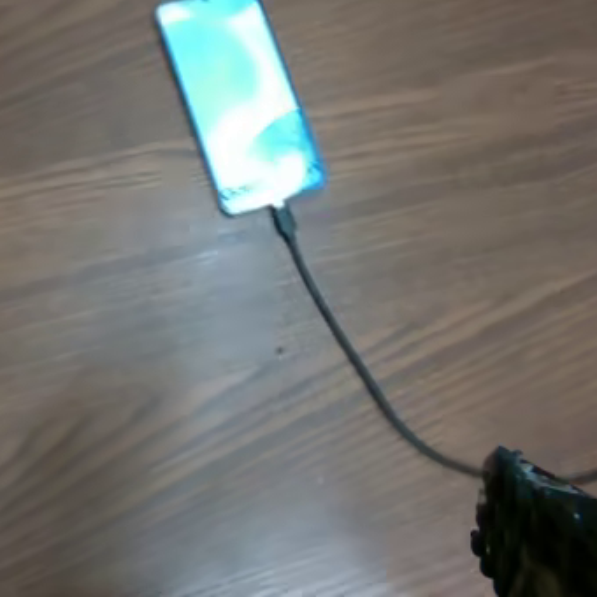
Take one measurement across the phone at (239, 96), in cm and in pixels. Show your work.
Physical span ≈ 7.3 cm
Edges: (190, 114), (288, 80)
Span in the image = √((288 - 190)² + (114 - 80)²) = 104 px
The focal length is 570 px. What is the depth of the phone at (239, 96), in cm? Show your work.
Distance from the camera = focal length · physical span / span in the image = 570 · 7.3 / 104 = 40.0 cm
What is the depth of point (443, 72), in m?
0.418
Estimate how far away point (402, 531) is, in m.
0.370
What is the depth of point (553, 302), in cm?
40.2
